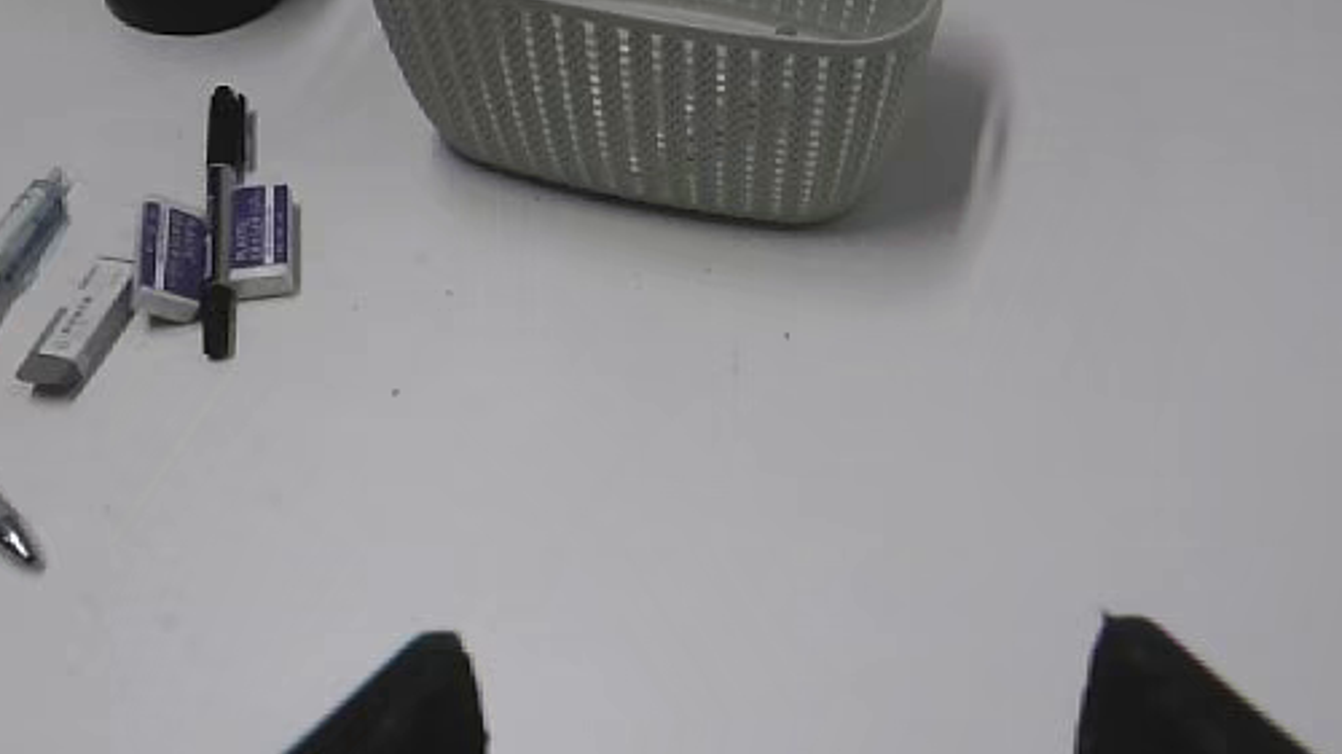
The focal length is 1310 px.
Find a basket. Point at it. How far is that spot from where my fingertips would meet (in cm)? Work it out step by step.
Where the fingertips would meet: pixel (790, 732), depth ≈ 12.1 cm
Basket: pixel (664, 22), depth ≈ 41.6 cm
Ahead = object depth - fingertip depth = 41.6 - 12.1 = 29.5 cm
Right of the fingertips ≈ -4.3 cm
Down from the fingertips ≈ -16.2 cm
Distance = sqrt(ahead^2 + right^2 + down^2) = sqrt(29.5^2 + (-4.3)^2 + (-16.2)^2) = 33.9 cm
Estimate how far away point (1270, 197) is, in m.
0.518
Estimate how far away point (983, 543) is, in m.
0.405
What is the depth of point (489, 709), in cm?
36.3
